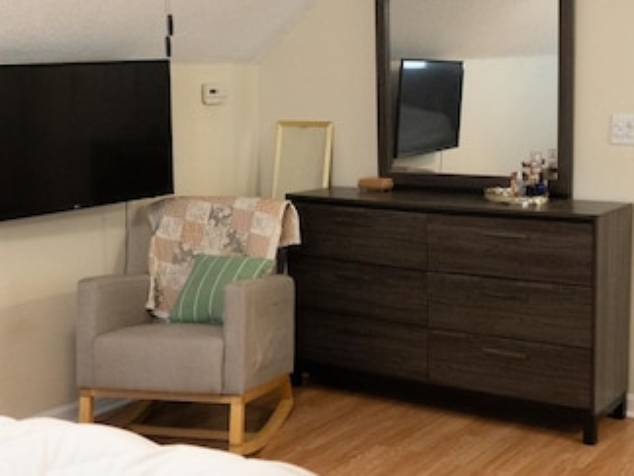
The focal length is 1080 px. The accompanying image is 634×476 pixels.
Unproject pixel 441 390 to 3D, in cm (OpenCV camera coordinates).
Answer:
(51, 62, 441)

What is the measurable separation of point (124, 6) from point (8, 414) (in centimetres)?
164

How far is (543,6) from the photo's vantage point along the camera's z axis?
14.2 ft

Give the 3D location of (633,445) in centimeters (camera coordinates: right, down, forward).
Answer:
(118, 77, 399)

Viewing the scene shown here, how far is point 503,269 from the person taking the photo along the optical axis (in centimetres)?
414

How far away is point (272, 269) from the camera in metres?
4.32

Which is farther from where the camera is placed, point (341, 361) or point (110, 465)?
point (341, 361)

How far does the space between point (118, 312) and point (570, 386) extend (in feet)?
5.68

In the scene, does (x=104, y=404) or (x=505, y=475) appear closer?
(x=505, y=475)

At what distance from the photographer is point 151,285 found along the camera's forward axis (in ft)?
14.2

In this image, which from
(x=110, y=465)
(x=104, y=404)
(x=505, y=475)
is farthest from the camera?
(x=104, y=404)

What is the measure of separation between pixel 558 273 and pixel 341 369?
114cm

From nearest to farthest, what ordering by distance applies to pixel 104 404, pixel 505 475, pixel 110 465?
pixel 110 465
pixel 505 475
pixel 104 404

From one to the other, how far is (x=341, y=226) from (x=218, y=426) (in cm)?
97

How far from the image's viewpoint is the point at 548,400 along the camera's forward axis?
161 inches

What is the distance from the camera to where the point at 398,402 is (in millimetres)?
4603

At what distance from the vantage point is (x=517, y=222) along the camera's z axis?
408 centimetres

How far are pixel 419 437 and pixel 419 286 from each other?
0.61m

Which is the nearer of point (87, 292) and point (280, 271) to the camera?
point (87, 292)

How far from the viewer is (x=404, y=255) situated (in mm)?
4403

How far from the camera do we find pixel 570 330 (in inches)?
158

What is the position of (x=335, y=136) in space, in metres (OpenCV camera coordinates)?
(0.09, -0.48, 5.06)

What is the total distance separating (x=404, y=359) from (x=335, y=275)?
1.56 feet
